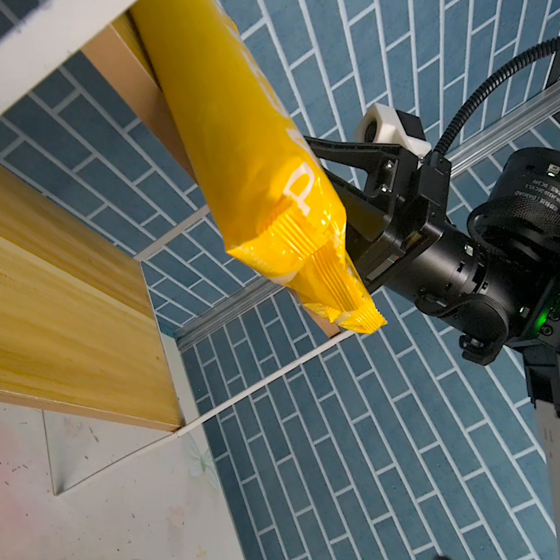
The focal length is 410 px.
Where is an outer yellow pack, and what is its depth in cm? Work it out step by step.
Location: (273, 201)
Edge pixels: (198, 181), (296, 128)
Size in the image = √((296 - 198)² + (181 - 128)²) = 111 px
Physical size ≈ 3.5 cm
Distance = focal length · physical size / size in the image = 410 · 3.5 / 111 = 12.9 cm
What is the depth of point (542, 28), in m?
0.617
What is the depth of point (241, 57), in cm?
14.1
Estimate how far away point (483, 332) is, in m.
0.292
